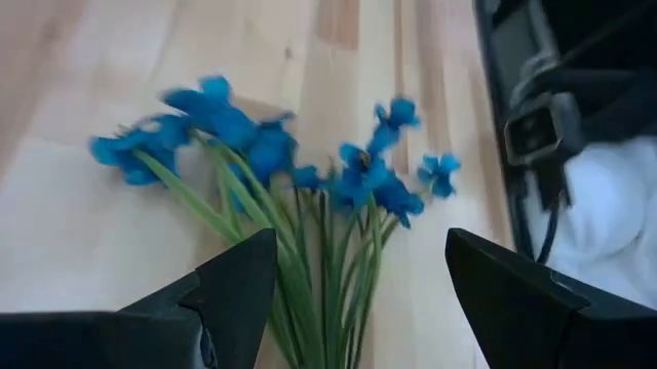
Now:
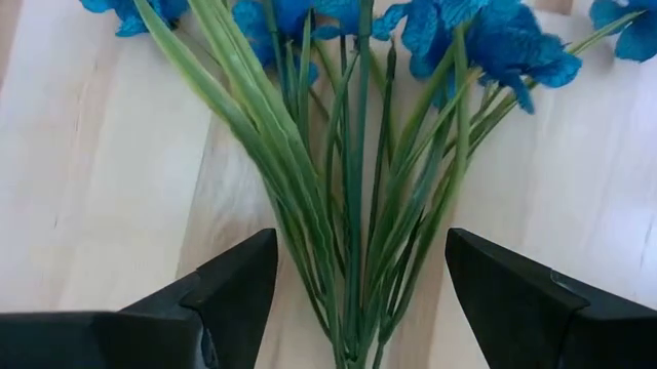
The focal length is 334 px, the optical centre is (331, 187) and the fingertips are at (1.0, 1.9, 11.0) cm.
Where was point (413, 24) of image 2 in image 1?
[337, 183]
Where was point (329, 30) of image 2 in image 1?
[285, 185]
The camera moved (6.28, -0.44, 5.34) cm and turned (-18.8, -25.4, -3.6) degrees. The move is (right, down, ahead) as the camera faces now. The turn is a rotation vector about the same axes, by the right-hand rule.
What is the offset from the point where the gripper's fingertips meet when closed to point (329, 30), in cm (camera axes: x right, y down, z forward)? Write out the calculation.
Match in image 1: (285, 185)
Lens distortion: small
With the camera's turn undone = (285, 185) rotated by (18.8, 25.4, 3.6) degrees = (444, 68)
Shift in x = 444 - 329 = 115 px
Pixels from centre = 444 - 331 = 113 px
Depth = (focal length * move right - pixels from centre * move ahead) / shift = (334 * 6.28 - 113 * 5.34) / 115 = (2097.52 - 603.42) / 115 = 1494.1 / 115 = 13.0 cm
Right of the camera = (x - centre x) * depth / focal length = (329 - 331) * 13.0 / 334 = -0.1 cm
Down from the camera = (y - centre y) * depth / focal length = (30 - 187) * 13.0 / 334 = -6.1 cm
Offset = (right, down, depth) - fingertips = (-0.1, -6.1, 13.0) - (1.0, 1.9, 11.0) = (-1.1, -8.0, 2.0) cm
Between the fingers? no
